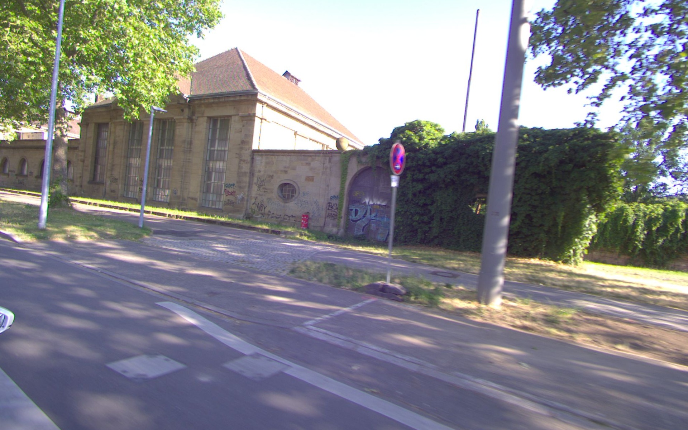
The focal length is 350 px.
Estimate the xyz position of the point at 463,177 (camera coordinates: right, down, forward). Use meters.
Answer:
(5.27, -2.01, 15.78)

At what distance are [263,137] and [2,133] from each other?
31240 mm

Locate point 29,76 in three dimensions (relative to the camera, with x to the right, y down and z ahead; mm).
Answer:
(-11136, -5016, 12473)

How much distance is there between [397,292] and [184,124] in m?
24.5

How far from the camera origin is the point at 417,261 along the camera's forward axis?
12.2 meters

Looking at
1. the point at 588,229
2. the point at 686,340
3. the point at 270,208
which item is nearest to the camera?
the point at 686,340

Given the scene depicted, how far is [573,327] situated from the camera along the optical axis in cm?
598

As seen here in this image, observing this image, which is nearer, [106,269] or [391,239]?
[106,269]

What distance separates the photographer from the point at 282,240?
50.9 feet

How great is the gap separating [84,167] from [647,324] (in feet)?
134

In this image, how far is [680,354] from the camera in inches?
201

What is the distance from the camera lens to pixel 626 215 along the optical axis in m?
23.2

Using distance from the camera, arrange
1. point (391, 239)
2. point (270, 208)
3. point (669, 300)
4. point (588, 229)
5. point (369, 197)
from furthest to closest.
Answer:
point (270, 208) → point (369, 197) → point (391, 239) → point (588, 229) → point (669, 300)

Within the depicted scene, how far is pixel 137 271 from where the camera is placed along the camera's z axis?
25.2ft

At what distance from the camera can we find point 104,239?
11157mm

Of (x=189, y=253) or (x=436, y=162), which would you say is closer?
(x=189, y=253)

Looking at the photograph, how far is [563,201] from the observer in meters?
14.5

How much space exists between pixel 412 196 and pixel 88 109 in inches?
1277

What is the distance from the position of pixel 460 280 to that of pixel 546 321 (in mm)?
3402

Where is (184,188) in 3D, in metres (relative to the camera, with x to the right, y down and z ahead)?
(-11.84, -2.54, 25.99)

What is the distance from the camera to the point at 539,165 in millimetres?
14054

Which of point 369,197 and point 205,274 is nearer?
point 205,274

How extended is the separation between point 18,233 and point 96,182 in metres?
26.2
